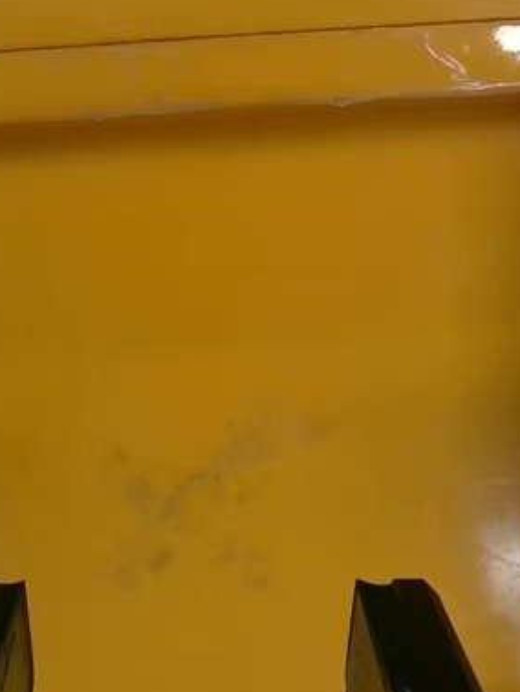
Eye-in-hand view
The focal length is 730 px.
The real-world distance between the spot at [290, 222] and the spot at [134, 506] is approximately 0.115 m.
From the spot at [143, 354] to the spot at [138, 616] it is 0.102 m.
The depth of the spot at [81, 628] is 0.278 m.
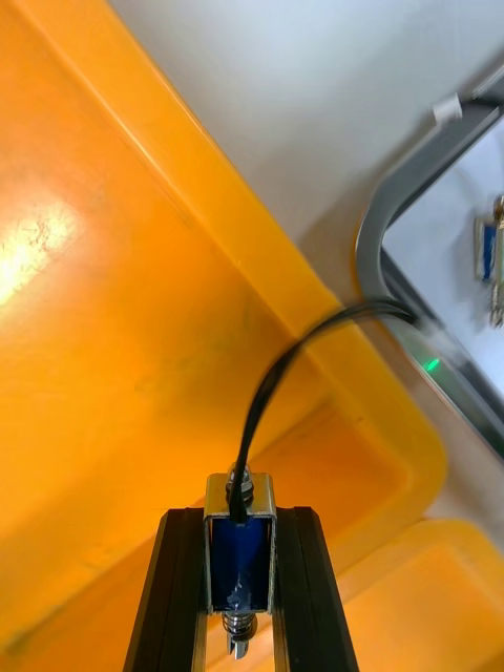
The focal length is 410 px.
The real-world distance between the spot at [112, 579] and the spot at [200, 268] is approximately 0.174 m.
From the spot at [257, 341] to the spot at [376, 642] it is 0.235 m.
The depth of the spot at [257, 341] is 0.192 m.
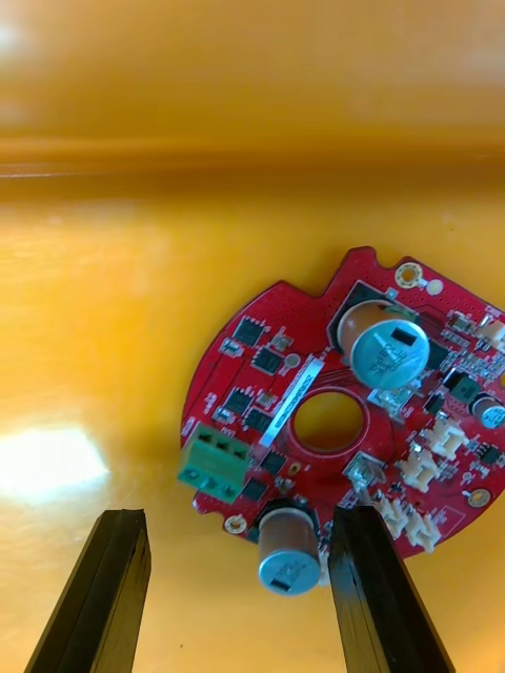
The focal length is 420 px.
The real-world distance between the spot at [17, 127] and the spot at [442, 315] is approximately 0.104 m.
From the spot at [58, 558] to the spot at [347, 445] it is 0.096 m.
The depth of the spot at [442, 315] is 0.103 m.
